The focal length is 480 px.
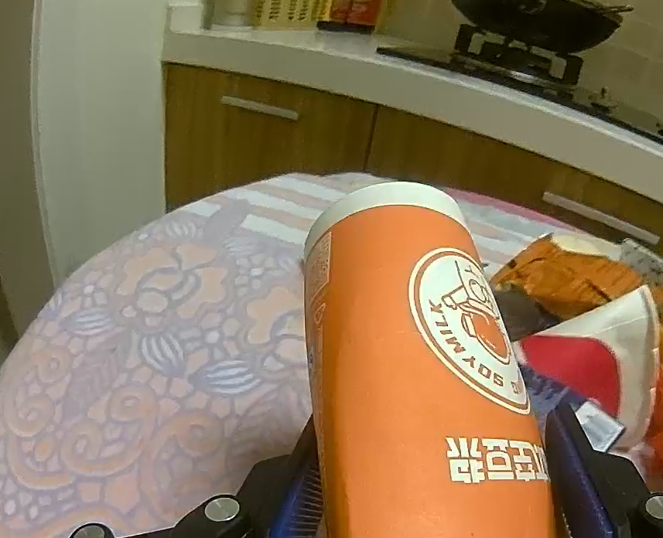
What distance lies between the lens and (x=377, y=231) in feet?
0.39

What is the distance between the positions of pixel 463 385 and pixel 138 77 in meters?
0.75

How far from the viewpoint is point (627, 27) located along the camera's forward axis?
0.78 meters

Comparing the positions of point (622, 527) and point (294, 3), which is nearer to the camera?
point (622, 527)

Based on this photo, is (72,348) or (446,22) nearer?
(72,348)

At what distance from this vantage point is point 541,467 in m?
0.09

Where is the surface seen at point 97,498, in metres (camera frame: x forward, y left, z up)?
(0.175, 0.109, -0.096)

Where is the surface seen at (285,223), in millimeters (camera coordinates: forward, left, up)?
(375, 37, 36)

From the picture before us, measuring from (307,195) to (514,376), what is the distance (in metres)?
0.33

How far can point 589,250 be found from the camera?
0.40 meters

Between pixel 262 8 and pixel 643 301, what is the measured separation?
0.78m

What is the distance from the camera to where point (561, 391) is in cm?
18.3

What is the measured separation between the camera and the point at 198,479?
192 millimetres

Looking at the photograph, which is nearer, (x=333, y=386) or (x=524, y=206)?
(x=333, y=386)

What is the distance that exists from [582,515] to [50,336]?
0.28 meters

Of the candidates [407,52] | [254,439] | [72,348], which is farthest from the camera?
[407,52]

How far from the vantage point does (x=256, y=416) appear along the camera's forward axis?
22.5 cm

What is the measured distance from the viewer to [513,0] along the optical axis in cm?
56.9

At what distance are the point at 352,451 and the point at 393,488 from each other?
0.01 meters

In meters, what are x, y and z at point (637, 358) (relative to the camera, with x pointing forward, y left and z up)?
(0.197, -0.150, -0.044)

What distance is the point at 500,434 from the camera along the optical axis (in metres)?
0.09

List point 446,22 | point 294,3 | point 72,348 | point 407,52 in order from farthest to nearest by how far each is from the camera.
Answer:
point 446,22
point 294,3
point 407,52
point 72,348

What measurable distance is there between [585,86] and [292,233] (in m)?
0.86
